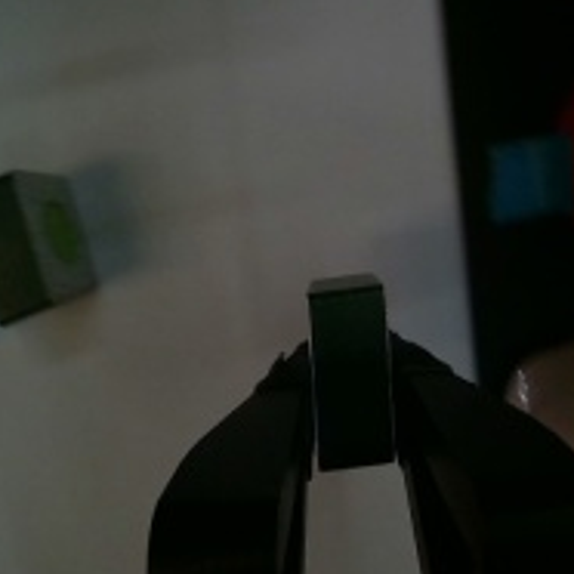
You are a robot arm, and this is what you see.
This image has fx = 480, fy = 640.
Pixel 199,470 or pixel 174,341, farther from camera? pixel 174,341
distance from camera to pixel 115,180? 204 mm
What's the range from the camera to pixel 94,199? 205 mm
